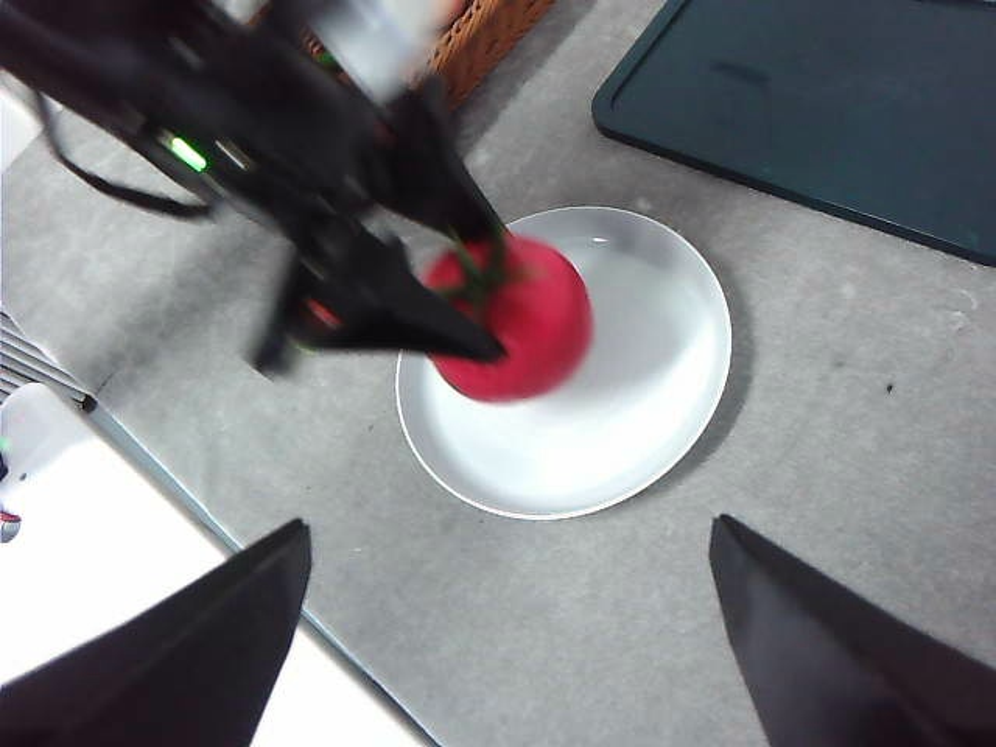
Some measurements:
* **left/right shift for the white plate @ (565, 452):** Right by 28 mm.
* **sideways offset of the tomato @ (537, 312) from fingertips:** Right by 11 mm.
* **the tomato @ (537, 312) forward distance from tips along the gripper's axis:** 187 mm.
